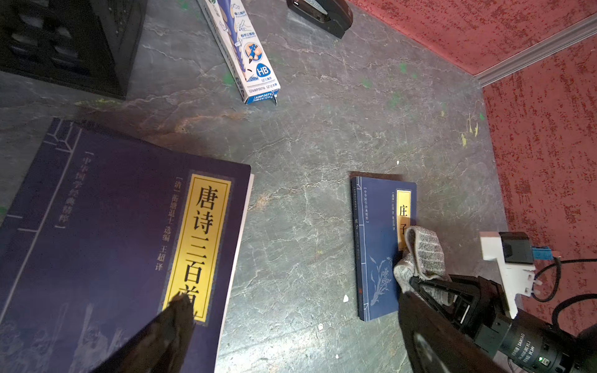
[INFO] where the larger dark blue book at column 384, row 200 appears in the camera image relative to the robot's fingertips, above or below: above
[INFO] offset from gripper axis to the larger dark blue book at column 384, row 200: right: 14.2 cm, then down: 8.4 cm
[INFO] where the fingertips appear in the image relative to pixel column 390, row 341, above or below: above
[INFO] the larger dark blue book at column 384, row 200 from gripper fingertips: 28.0 cm
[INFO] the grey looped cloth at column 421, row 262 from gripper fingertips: 29.9 cm
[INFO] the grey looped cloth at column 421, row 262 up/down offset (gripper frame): down: 15.3 cm
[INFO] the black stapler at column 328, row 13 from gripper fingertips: 37.8 cm
